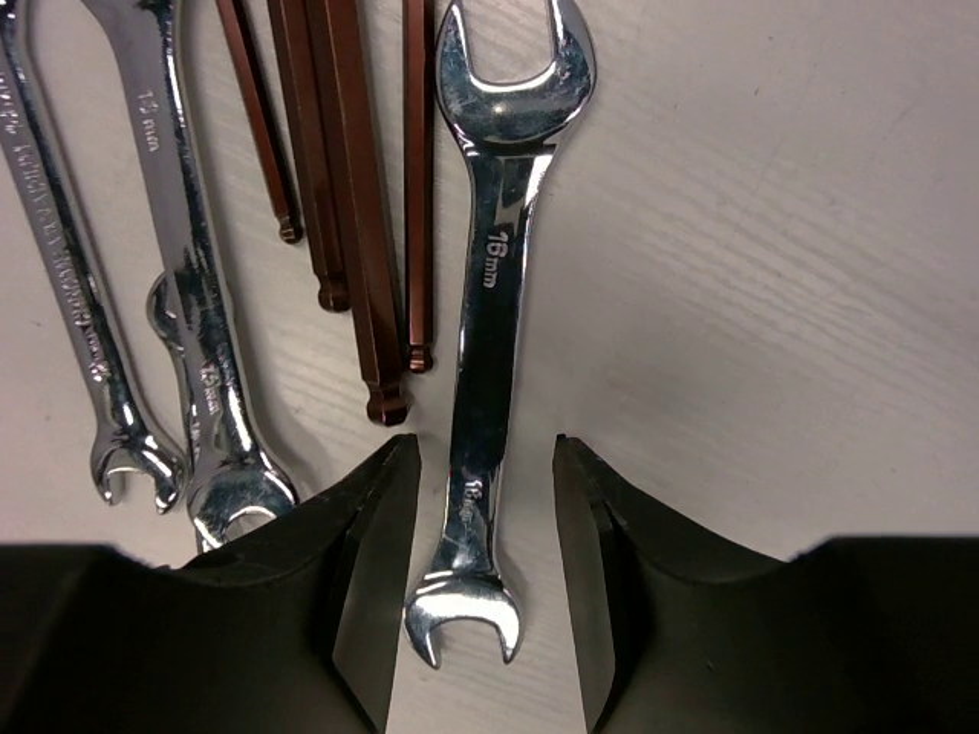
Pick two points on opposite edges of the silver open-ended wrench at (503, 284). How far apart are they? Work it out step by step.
Real size ~ 13.6 cm
Endpoints: (484, 621), (515, 84)
Size in pixels = sqrt((515 - 484)**2 + (621 - 84)**2) = 538 px
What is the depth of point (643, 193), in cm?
13.0
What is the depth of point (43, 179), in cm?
13.5
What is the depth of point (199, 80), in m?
0.127
